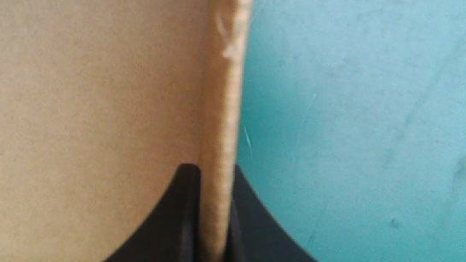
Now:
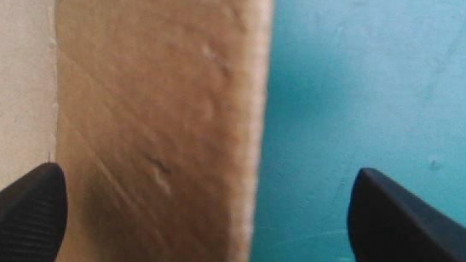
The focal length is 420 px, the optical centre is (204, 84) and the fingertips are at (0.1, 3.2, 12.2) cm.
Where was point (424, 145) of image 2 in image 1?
[385, 204]
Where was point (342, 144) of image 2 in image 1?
[314, 198]
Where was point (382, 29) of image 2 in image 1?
[350, 98]
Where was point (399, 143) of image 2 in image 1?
[363, 201]
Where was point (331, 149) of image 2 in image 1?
[304, 202]
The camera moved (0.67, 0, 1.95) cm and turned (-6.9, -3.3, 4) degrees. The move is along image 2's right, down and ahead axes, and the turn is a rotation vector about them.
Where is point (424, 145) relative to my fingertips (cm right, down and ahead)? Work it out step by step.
Match in image 1: (385, 204)
Lens distortion: small
Without the rotation = (385, 204) rotated by (6.9, 3.3, -4) degrees = (416, 140)
Parallax in x = 416 - 424 = -8 px, too small to triangulate
Depth by eye ~ 16.8 cm
Right of the camera = (x - centre x) * depth / focal length = (424 - 204) * 16.8 / 420 = 8.8 cm
Down from the camera = (y - centre y) * depth / focal length = (145 - 84) * 16.8 / 420 = 2.4 cm
Offset = (right, down, depth) - fingertips = (8.8, 2.4, 16.8) - (0.1, 3.2, 12.2) = (8.7, -0.8, 4.6) cm
Between the fingers? no
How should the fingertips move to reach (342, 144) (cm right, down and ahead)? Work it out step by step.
Match in image 1: (314, 198)
Lens distortion: small
Without the rotation = (314, 198) rotated by (6.9, 3.3, -4) degrees = (343, 138)
Parallax in y = 138 - 144 = -6 px, too small to triangulate
Depth by eye ~ 17.1 cm
Right of the camera = (x - centre x) * depth / focal length = (342 - 204) * 17.1 / 420 = 5.6 cm
Down from the camera = (y - centre y) * depth / focal length = (144 - 84) * 17.1 / 420 = 2.4 cm
Offset = (right, down, depth) - fingertips = (5.6, 2.4, 17.1) - (0.1, 3.2, 12.2) = (5.5, -0.8, 4.9) cm
Between the fingers? no
